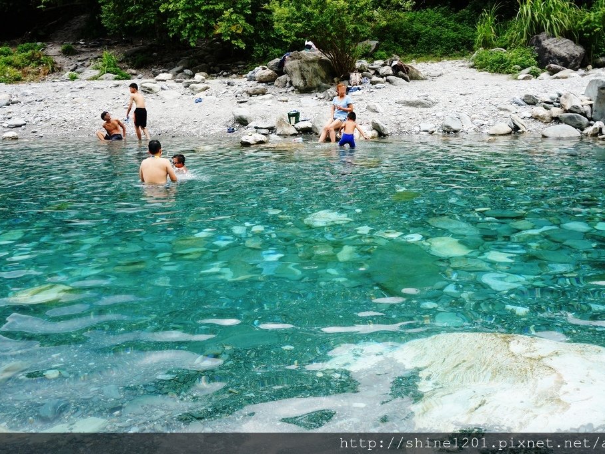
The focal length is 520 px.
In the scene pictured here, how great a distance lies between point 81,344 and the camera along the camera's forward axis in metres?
3.19

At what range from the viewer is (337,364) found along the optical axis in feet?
9.45

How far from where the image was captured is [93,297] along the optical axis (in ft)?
12.7

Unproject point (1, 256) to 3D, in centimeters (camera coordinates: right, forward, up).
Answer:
(-275, 482, -27)

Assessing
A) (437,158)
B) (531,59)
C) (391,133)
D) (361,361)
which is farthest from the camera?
(531,59)

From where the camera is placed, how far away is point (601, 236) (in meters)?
4.98

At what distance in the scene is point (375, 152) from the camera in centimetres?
1114

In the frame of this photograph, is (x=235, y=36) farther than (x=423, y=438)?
Yes

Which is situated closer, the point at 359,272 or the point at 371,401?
the point at 371,401

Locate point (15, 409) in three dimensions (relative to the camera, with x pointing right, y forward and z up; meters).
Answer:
(-1.39, 2.57, -0.89)

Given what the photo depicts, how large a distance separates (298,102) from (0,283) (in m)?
13.2

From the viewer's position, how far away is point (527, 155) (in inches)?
393

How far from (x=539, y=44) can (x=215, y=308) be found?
61.4 ft

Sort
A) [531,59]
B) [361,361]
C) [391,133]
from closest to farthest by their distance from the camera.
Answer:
[361,361] → [391,133] → [531,59]

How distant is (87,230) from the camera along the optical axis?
18.5 feet

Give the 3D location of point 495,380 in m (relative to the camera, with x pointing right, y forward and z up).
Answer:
(0.98, 2.63, -0.78)

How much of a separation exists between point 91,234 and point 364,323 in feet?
11.1

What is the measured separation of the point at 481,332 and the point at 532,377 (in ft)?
1.81

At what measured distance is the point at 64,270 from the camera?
4.43 m

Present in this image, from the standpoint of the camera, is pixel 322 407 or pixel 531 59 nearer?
pixel 322 407

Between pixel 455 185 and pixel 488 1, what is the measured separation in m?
19.5

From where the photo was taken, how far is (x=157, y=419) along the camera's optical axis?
245 cm

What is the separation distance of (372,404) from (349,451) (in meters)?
0.34
